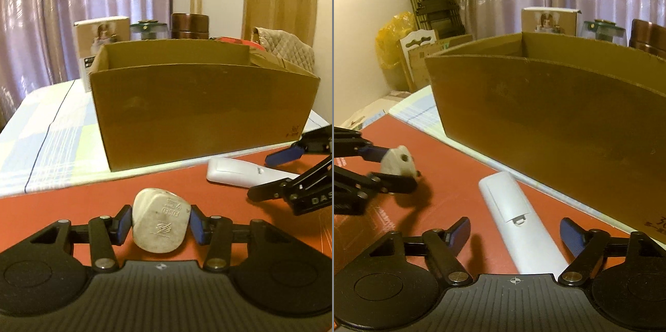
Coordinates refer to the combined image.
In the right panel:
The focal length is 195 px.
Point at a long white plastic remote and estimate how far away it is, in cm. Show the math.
Pixel: (515, 215)
Opposite edges: (502, 238), (538, 216)
Span in the image = sqrt((538 - 502)^2 + (238 - 216)^2) = 42 px
Real span ≈ 3.6 cm
Distance from the camera = focal length * real span / span in the image = 195 * 3.6 / 42 = 16.7 cm
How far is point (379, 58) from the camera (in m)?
1.06
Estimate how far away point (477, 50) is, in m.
0.24
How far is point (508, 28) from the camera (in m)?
1.24
